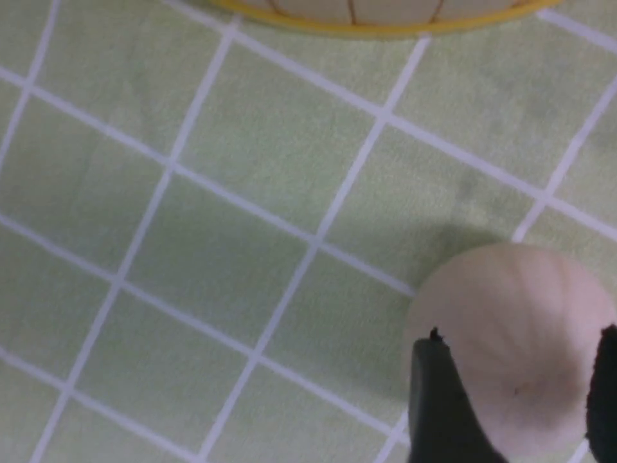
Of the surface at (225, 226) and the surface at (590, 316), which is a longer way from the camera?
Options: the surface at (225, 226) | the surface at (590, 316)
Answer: the surface at (225, 226)
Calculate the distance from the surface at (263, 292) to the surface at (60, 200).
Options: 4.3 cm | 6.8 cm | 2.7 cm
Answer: 6.8 cm
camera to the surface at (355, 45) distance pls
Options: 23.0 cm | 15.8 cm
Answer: 15.8 cm
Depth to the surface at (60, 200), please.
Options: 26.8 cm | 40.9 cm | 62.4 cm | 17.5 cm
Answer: 17.5 cm
